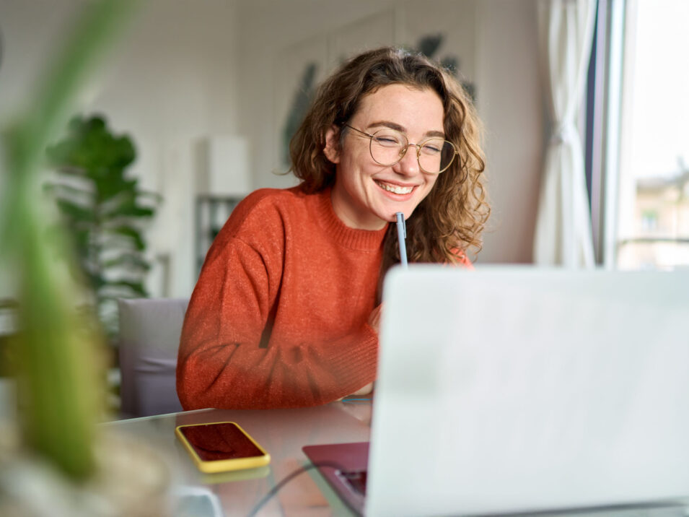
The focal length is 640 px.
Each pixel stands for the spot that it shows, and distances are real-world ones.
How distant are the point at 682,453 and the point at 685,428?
0.11ft

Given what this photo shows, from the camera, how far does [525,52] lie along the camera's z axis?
3.06 metres

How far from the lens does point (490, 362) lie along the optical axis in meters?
0.52

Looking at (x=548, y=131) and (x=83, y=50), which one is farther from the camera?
(x=548, y=131)

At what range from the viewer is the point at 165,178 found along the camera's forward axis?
5.05 meters

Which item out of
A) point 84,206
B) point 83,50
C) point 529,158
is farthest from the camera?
point 84,206

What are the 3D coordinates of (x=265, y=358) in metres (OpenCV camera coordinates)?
(-0.14, 0.18, 1.14)

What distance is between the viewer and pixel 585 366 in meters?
0.54

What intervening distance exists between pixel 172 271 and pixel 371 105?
13.1 feet

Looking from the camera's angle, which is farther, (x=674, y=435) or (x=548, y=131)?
(x=548, y=131)

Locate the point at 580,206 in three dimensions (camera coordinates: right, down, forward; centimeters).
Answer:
(105, -23, 286)

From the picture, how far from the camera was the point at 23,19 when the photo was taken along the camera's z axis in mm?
4358

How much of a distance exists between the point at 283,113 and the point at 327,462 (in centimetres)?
419

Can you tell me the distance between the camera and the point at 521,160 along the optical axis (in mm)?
3134

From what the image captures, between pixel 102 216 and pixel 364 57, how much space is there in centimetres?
332

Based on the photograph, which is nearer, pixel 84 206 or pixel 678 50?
pixel 678 50

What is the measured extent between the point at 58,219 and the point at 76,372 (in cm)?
6

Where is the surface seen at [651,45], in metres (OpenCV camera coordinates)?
(1.33, -0.92, 2.76)

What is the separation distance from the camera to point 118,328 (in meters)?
1.59

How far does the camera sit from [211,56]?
526cm

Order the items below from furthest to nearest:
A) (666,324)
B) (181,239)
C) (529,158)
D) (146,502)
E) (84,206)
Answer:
(181,239)
(84,206)
(529,158)
(666,324)
(146,502)

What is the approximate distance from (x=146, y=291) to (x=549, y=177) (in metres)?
3.02

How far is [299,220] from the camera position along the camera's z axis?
141 cm
